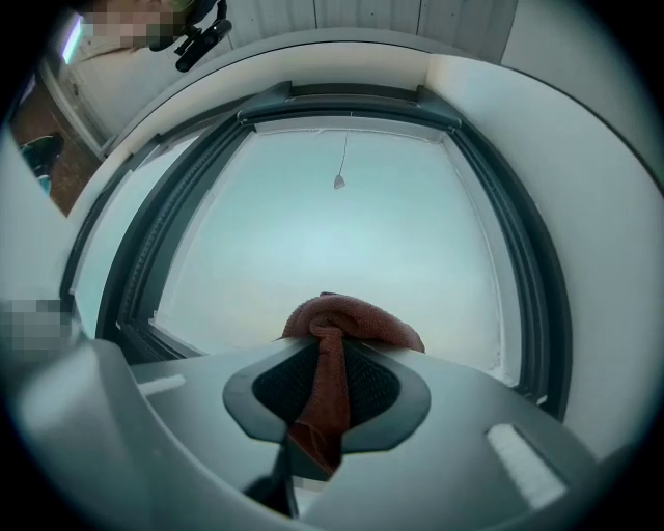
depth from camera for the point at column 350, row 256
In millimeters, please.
280 mm.
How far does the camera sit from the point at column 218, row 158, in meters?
0.380 m.
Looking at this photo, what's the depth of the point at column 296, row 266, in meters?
0.277 m.
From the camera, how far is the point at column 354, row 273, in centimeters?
26.7 cm.
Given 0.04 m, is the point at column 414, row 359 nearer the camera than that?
No.
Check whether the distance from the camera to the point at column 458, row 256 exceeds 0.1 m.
Yes.
